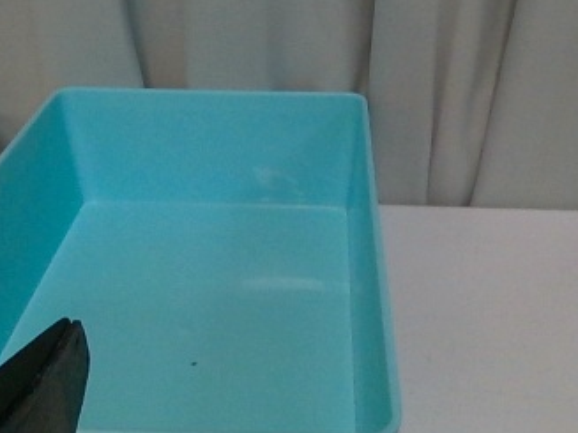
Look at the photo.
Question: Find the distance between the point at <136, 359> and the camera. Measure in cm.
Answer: approximately 44.6 centimetres

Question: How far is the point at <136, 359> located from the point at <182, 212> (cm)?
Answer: approximately 16.1 centimetres

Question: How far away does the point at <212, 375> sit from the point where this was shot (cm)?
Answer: approximately 43.4 centimetres

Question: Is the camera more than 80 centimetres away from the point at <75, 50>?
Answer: no

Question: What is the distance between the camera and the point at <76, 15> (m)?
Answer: approximately 0.501 metres

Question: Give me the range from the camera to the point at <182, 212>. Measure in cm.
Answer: approximately 57.8 centimetres

